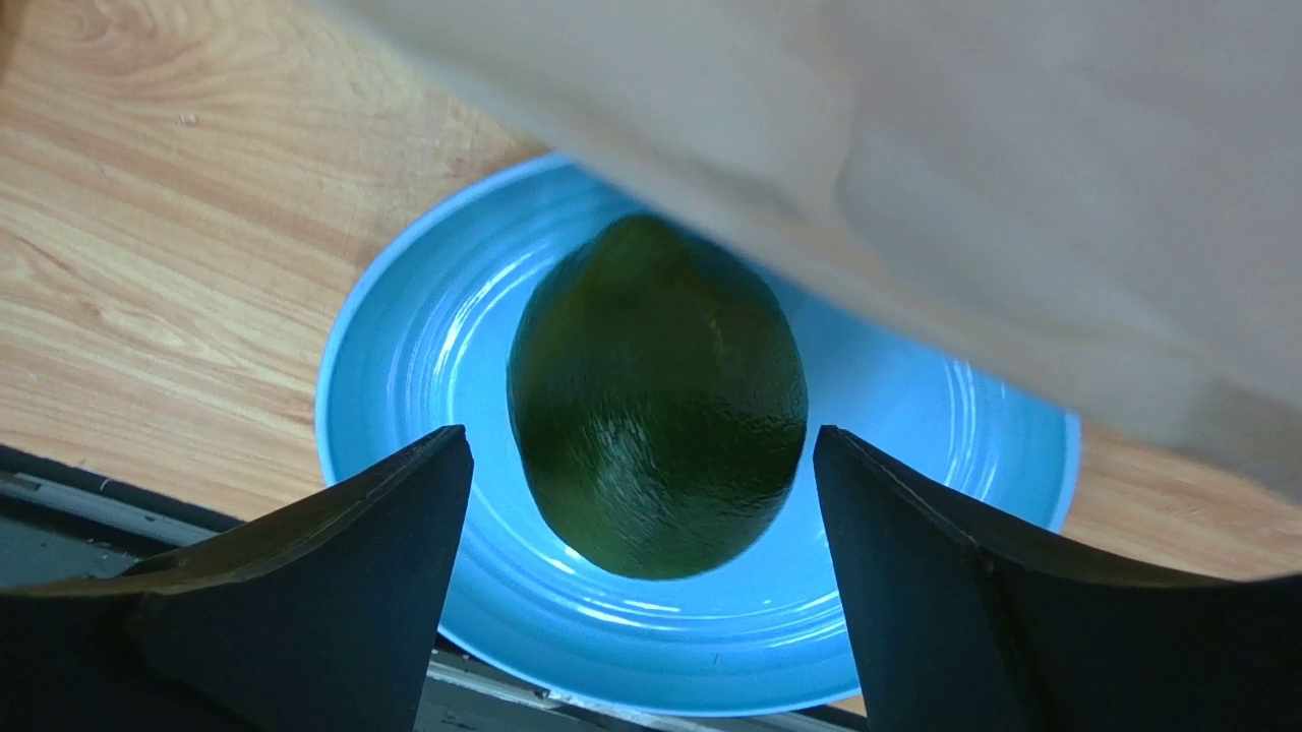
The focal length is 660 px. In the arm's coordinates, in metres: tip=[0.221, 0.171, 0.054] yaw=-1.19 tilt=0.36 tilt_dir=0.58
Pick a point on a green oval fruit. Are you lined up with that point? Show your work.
Green oval fruit: at (657, 400)
Spot straight below the gripper: (639, 439)
Error right in the picture: about 0.005 m
Error up in the picture: about 0.023 m
Picture right, in the arm's axes = (cos(yaw), sin(yaw)) = (cos(-1.19), sin(-1.19)) = (0.372, -0.928)
Picture up, in the arm's axes = (-sin(yaw), cos(yaw)) = (0.928, 0.372)
Move = error right * picture right + error up * picture up = 0.005 * (0.372, -0.928) + 0.023 * (0.928, 0.372) = (0.023, 0.004) m
Target = tip + move = (0.221, 0.171) + (0.023, 0.004) = (0.244, 0.175) m
Length of the move = sqrt(0.023^2 + 0.004^2) = 0.023 m
Lined up (within 0.02 m)? 0.023 >= 0.02, so no
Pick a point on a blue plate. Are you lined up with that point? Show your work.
Blue plate: at (720, 644)
Spot straight below the gripper: (639, 439)
Error right in the picture: about 0.024 m
Error up in the picture: about -0.115 m
Picture right, in the arm's axes = (cos(yaw), sin(yaw)) = (cos(-1.19), sin(-1.19)) = (0.372, -0.928)
Picture up, in the arm's axes = (-sin(yaw), cos(yaw)) = (0.928, 0.372)
Move = error right * picture right + error up * picture up = 0.024 * (0.372, -0.928) + (-0.115) * (0.928, 0.372) = (-0.098, -0.065) m
Target = tip + move = (0.221, 0.171) + (-0.098, -0.065) = (0.123, 0.106) m
Length of the move = sqrt((-0.098)^2 + (-0.065)^2) = 0.118 m
Lined up (within 0.02 m)? 0.118 >= 0.02, so no
